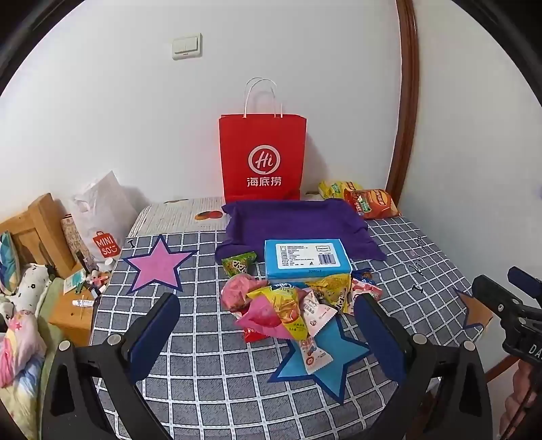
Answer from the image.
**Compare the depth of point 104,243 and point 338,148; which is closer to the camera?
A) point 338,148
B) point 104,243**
B)

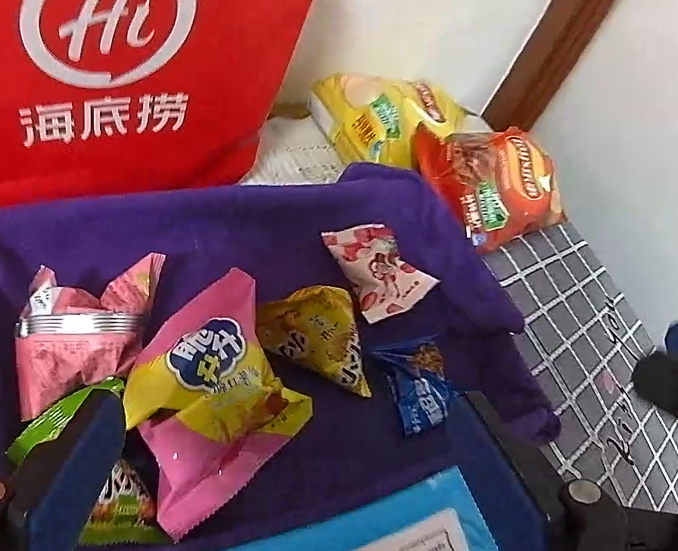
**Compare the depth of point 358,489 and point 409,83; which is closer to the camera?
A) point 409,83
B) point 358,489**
B)

